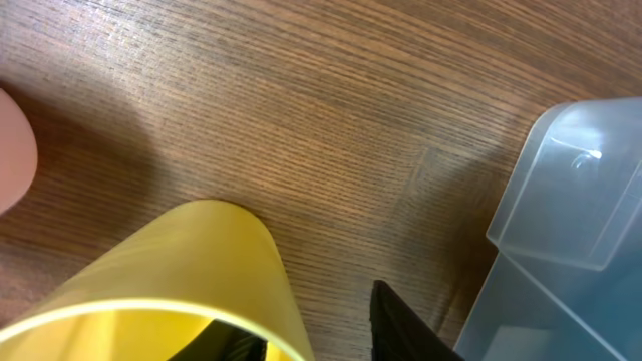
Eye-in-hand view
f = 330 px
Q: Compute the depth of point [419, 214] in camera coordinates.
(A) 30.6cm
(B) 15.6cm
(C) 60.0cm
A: (B)
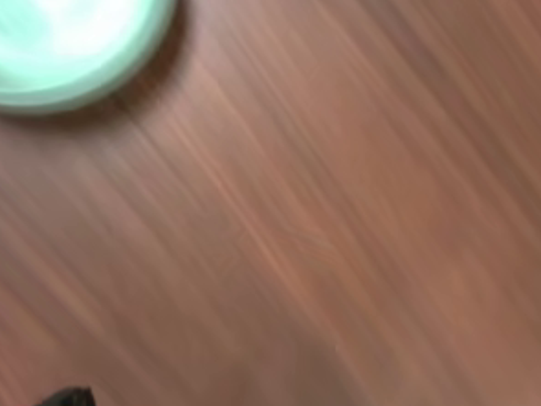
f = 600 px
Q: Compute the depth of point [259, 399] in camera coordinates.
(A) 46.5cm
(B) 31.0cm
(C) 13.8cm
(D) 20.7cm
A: (B)
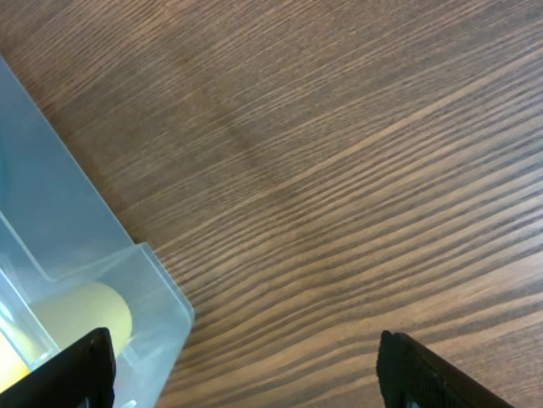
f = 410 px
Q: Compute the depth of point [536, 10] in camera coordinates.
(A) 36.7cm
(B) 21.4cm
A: (B)
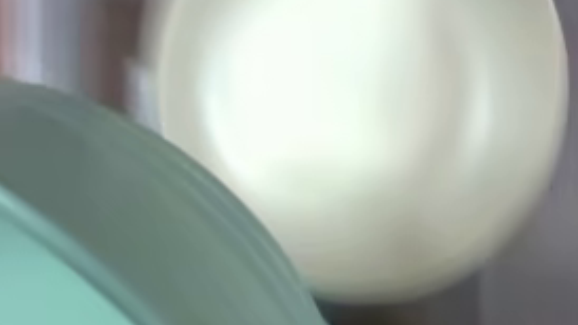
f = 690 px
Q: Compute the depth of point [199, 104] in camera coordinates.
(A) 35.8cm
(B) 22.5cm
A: (A)
